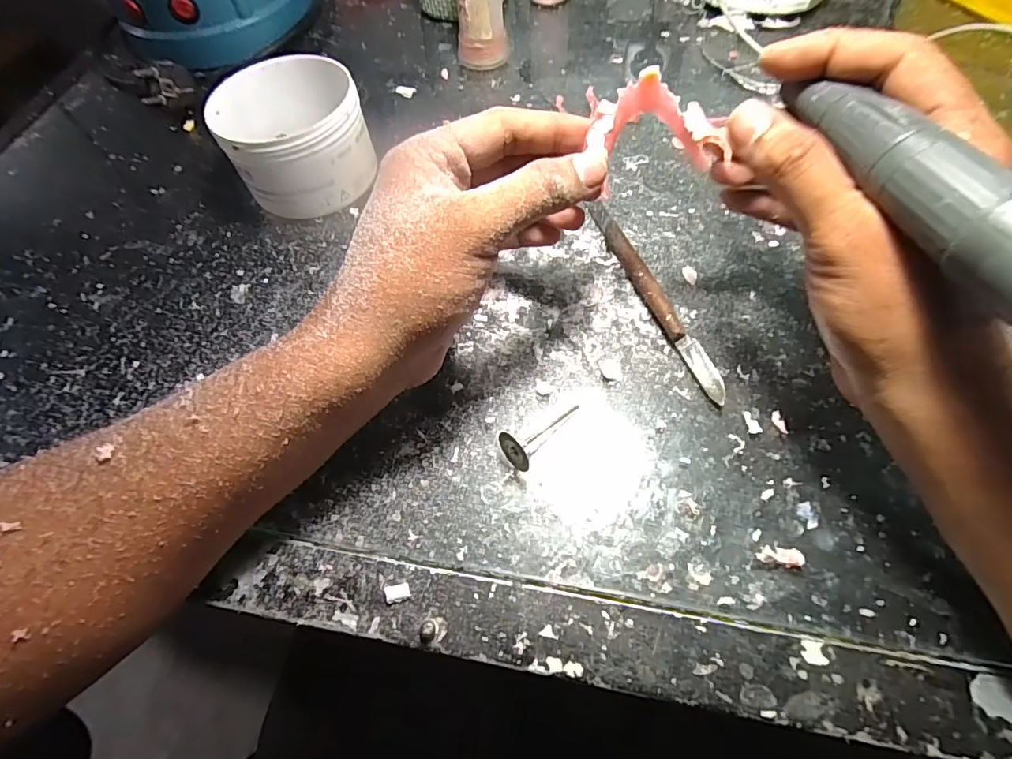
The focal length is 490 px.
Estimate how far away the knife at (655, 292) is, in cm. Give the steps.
Opposite edges: (590, 202), (725, 402)
Actual size across the view ~ 13.8 cm
Apparent size = sqrt((725 - 590)**2 + (402 - 202)**2) = 241 px
Distance = focal length * actual size / apparent size = 490 * 13.8 / 241 = 28.1 cm
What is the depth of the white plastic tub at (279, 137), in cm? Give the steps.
Opposite edges: (210, 133), (369, 133)
Actual size across the view ~ 10.6 cm
Apparent size = 369 - 210 = 159 px
Distance = focal length * actual size / apparent size = 490 * 10.6 / 159 = 32.7 cm
